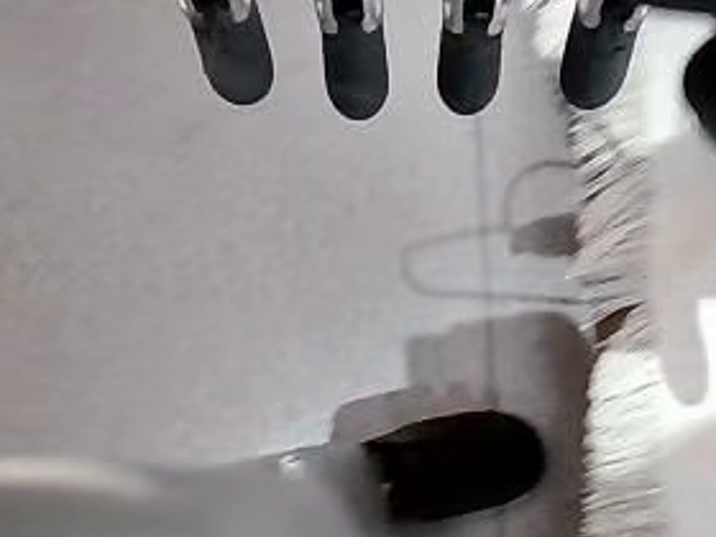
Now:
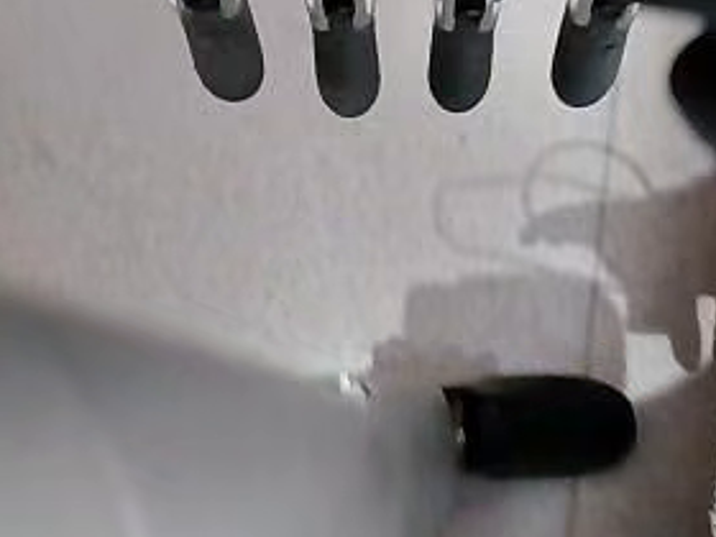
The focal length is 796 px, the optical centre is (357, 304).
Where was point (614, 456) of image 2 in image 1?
[531, 483]
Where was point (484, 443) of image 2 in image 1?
[410, 489]
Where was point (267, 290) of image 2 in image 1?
[187, 376]
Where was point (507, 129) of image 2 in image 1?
[387, 197]
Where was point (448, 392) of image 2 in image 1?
[369, 447]
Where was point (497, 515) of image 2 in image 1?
out of view
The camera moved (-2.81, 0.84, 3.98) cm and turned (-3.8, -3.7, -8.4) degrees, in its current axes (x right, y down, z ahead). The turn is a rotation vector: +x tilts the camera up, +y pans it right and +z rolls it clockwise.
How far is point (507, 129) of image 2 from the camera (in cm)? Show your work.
Same point in image 1: (387, 197)
Lens distortion: small
With the camera's turn undone = (387, 197) rotated by (3.8, 3.7, 8.4) degrees = (459, 152)
Disparity in x = 459 − 507 = -48 px
Pixels from centre = 459 − 357 = 102 px
Depth = (focal length × move right − pixels from centre × move ahead) ÷ disparity = (796 × (-2.81) − 102 × 3.98) ÷ (-48) = (-2236.76 − 405.96) ÷ (-48) = -2642.72 ÷ (-48) = 55.1 cm
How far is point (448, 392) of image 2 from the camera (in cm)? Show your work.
Same point in image 1: (369, 447)
Lens distortion: small
With the camera's turn undone = (369, 447) rotated by (3.8, 3.7, 8.4) degrees = (403, 397)
Disparity in x = 403 − 448 = -45 px
Pixels from centre = 403 − 357 = 46 px
Depth = (focal length × move right − pixels from centre × move ahead) ÷ disparity = (796 × (-2.81) − 46 × 3.98) ÷ (-45) = (-2236.76 − 183.08) ÷ (-45) = -2419.84 ÷ (-45) = 53.8 cm
